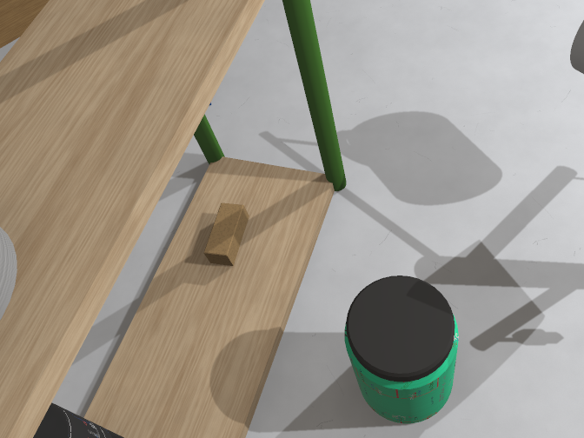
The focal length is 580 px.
The vector from the box at (x=227, y=234) to the jar at (x=402, y=348) has a length of 0.250 meters.
The jar at (x=402, y=348) is at a depth of 0.400 meters.
The distance separating pixel (x=28, y=73) and pixel (x=122, y=290) is roughly 0.305 meters.
Between pixel (x=79, y=323) and the box at (x=227, y=234), the one closer to the camera is pixel (x=79, y=323).
